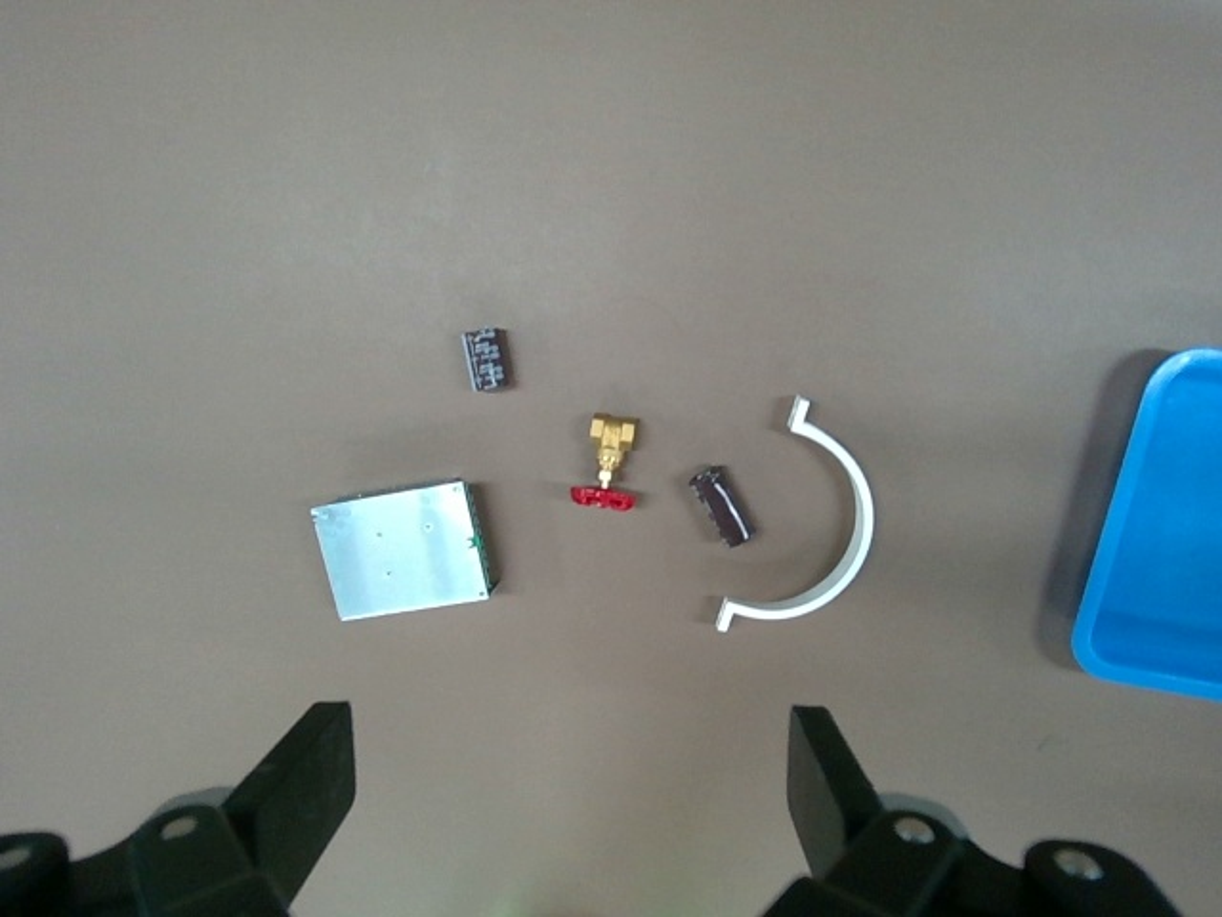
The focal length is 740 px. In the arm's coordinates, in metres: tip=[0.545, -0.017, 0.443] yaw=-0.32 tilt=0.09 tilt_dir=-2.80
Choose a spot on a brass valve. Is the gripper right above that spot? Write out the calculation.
Brass valve: pixel (610, 459)
Going straight down, the gripper lands at: (643, 463)
Offset right in the picture ≈ -0.026 m
Offset up in the picture ≈ 0.007 m
Picture right, in the arm's axes = (cos(yaw), sin(yaw)) = (cos(-0.32), sin(-0.32)) = (0.949, -0.315)
Picture up, in the arm's axes = (-sin(yaw), cos(yaw)) = (0.315, 0.949)
Move = offset right · picture right + offset up · picture up = -0.026 · (0.949, -0.315) + 0.007 · (0.315, 0.949) = (-0.022, 0.015) m
Goal = tip + move = (0.545, -0.017) + (-0.022, 0.015) = (0.523, -0.002) m
Length of the move = √((-0.022)² + 0.015²) = 0.027 m
Lined up (within 0.02 m)? 0.027 ≥ 0.02, so no
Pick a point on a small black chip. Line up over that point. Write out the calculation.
Small black chip: pixel (489, 358)
Going straight down, the gripper lands at: (643, 463)
Offset right in the picture ≈ -0.118 m
Offset up in the picture ≈ 0.087 m
Picture right, in the arm's axes = (cos(yaw), sin(yaw)) = (cos(-0.32), sin(-0.32)) = (0.949, -0.315)
Picture up, in the arm's axes = (-sin(yaw), cos(yaw)) = (0.315, 0.949)
Move = offset right · picture right + offset up · picture up = -0.118 · (0.949, -0.315) + 0.087 · (0.315, 0.949) = (-0.085, 0.120) m
Goal = tip + move = (0.545, -0.017) + (-0.085, 0.120) = (0.460, 0.103) m
Length of the move = √((-0.085)² + 0.120²) = 0.147 m
Lined up before the move (within 0.02 m)? 0.147 ≥ 0.02, so no
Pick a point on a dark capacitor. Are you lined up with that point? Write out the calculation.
Dark capacitor: pixel (718, 507)
Going straight down, the gripper lands at: (643, 463)
Offset right in the picture ≈ 0.060 m
Offset up in the picture ≈ -0.032 m
Picture right, in the arm's axes = (cos(yaw), sin(yaw)) = (cos(-0.32), sin(-0.32)) = (0.949, -0.315)
Picture up, in the arm's axes = (-sin(yaw), cos(yaw)) = (0.315, 0.949)
Move = offset right · picture right + offset up · picture up = 0.060 · (0.949, -0.315) + (-0.032) · (0.315, 0.949) = (0.047, -0.049) m
Goal = tip + move = (0.545, -0.017) + (0.047, -0.049) = (0.592, -0.066) m
Length of the move = √(0.047² + (-0.049)²) = 0.068 m
Lined up (within 0.02 m)? 0.068 ≥ 0.02, so no
